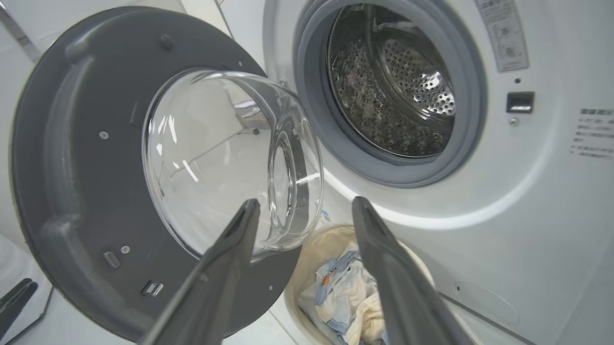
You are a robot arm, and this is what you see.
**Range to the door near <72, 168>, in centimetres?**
It's about 18.5 centimetres away.

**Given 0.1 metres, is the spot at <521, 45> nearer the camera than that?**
no

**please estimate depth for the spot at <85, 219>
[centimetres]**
About 18.6 centimetres.

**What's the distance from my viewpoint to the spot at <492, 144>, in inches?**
Depth: 10.8 inches.

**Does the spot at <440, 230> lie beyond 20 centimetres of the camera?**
yes

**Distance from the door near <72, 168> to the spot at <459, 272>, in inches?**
roughly 22.3 inches

